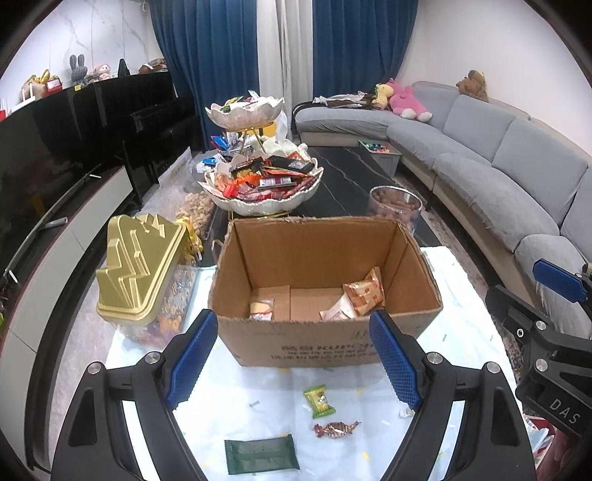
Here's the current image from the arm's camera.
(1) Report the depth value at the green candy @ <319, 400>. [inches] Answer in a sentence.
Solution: I'd say 9.6 inches.
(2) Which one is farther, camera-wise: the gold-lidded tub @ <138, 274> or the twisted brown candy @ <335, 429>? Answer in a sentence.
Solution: The gold-lidded tub is the more distant one.
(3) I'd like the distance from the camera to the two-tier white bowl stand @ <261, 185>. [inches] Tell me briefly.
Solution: 17.7 inches.
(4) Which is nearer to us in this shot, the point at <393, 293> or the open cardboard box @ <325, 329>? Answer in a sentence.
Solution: That's the open cardboard box @ <325, 329>.
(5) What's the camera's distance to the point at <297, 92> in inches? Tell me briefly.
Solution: About 80.0 inches from the camera.
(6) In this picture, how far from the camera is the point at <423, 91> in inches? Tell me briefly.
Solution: Close to 66.0 inches.
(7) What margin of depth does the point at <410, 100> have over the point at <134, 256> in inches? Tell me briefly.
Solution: 54.1 inches.
